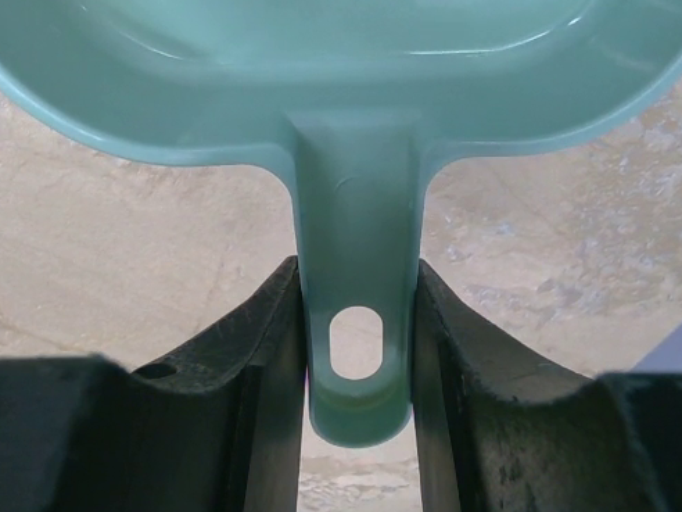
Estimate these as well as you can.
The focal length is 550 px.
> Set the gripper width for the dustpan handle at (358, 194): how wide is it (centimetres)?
Roughly 2.5 centimetres
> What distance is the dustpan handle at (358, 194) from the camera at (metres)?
Roughly 0.109 metres
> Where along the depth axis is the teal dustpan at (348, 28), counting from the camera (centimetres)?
Roughly 11.7 centimetres
